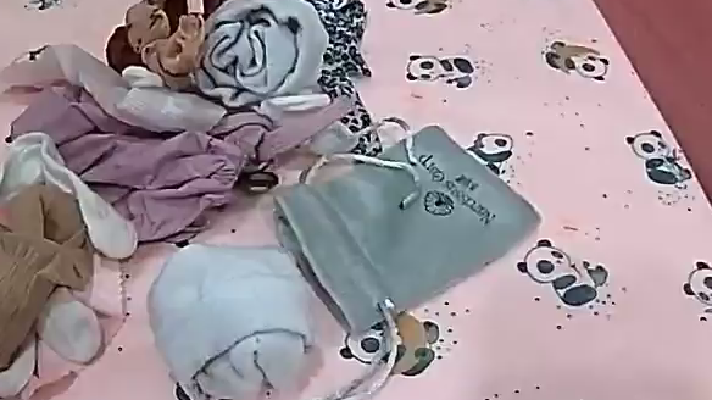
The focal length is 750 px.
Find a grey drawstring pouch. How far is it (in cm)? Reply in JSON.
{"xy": [388, 232], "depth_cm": 30.0}
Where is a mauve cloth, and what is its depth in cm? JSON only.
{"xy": [163, 182], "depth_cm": 30.8}
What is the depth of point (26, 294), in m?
0.27
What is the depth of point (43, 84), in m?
0.38
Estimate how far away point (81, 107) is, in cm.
32.4
